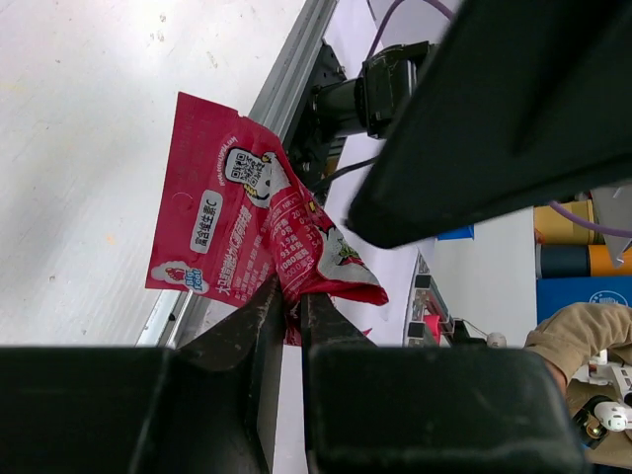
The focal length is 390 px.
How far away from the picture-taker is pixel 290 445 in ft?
1.335

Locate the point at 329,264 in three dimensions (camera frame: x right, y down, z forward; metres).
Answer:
(0.007, 0.007, 0.122)

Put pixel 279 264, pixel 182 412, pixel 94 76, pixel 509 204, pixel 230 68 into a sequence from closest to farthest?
1. pixel 182 412
2. pixel 509 204
3. pixel 279 264
4. pixel 94 76
5. pixel 230 68

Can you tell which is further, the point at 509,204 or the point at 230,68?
the point at 230,68

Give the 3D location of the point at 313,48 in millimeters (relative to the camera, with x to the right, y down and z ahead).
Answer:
(6, -234, 470)

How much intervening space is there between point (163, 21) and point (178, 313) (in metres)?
0.220

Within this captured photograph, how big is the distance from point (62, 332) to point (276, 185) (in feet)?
0.568

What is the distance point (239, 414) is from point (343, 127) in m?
0.418

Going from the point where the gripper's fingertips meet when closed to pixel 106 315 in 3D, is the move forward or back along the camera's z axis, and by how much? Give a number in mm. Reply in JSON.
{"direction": "forward", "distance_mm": 91}

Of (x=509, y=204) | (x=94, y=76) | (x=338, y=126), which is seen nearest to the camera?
(x=509, y=204)

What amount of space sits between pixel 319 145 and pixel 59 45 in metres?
0.292

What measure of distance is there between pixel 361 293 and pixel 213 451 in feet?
0.243

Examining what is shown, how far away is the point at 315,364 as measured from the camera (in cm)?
4.0

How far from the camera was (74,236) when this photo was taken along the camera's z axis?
22.6 centimetres

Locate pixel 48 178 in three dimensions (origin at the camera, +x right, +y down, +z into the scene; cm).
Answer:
(-14.6, -3.5, 21.6)

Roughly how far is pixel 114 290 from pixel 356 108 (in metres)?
0.307

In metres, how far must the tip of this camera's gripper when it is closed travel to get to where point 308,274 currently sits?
0.030

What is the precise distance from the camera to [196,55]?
31.3cm

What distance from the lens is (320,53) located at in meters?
0.481

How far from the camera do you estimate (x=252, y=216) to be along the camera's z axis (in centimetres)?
13.4

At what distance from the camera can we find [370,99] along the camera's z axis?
39.5 centimetres

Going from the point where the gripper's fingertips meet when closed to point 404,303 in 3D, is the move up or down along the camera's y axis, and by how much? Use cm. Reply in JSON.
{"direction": "down", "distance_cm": 10.3}

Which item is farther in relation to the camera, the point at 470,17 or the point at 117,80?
the point at 117,80

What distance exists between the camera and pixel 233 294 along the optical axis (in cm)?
14.7

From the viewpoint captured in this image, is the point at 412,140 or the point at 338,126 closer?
the point at 412,140

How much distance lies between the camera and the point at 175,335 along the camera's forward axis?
11.50 inches

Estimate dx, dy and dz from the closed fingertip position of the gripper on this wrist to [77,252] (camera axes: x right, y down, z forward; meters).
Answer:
(-0.131, -0.010, 0.078)
